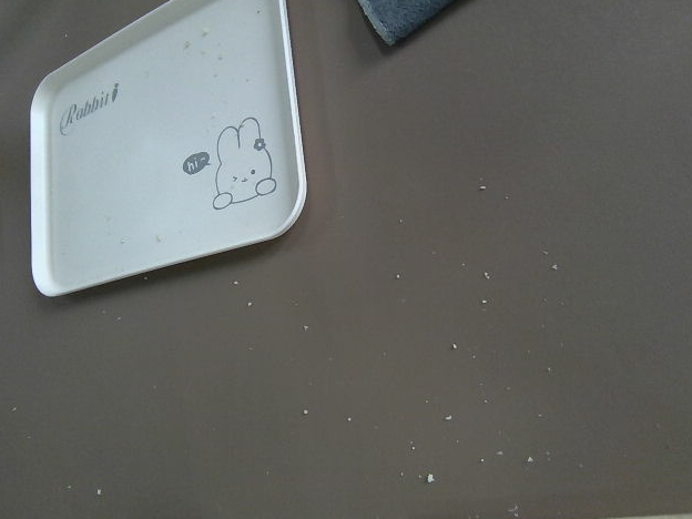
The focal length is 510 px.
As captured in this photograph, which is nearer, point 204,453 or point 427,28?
point 427,28

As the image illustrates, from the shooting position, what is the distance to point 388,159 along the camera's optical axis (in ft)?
1.08

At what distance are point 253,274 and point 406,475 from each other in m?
0.17

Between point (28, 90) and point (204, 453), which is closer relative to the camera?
point (204, 453)

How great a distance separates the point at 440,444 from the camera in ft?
0.96

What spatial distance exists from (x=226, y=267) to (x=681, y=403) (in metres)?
0.29

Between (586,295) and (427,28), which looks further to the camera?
(427,28)

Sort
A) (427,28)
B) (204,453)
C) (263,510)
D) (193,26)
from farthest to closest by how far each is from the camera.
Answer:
1. (193,26)
2. (204,453)
3. (263,510)
4. (427,28)

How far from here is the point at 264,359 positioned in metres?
0.36

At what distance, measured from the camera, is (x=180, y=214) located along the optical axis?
410mm

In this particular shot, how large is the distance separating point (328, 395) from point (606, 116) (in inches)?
8.99

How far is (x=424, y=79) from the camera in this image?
0.32 m

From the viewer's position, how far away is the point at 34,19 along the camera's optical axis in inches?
21.70

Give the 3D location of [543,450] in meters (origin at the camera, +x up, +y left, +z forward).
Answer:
(-0.100, -0.103, 0.267)

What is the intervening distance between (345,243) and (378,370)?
3.33 inches

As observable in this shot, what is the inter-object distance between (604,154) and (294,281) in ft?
0.67

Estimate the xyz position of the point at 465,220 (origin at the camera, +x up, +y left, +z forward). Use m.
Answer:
(0.023, -0.070, 0.300)

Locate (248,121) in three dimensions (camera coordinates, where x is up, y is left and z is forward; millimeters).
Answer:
(104, 73, 387)

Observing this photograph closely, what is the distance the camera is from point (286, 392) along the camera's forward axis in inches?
13.66

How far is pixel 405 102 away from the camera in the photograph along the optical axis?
1.072 ft

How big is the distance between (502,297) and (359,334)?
9.2 cm

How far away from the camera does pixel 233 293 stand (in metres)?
0.38

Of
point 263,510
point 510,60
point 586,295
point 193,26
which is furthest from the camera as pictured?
point 193,26
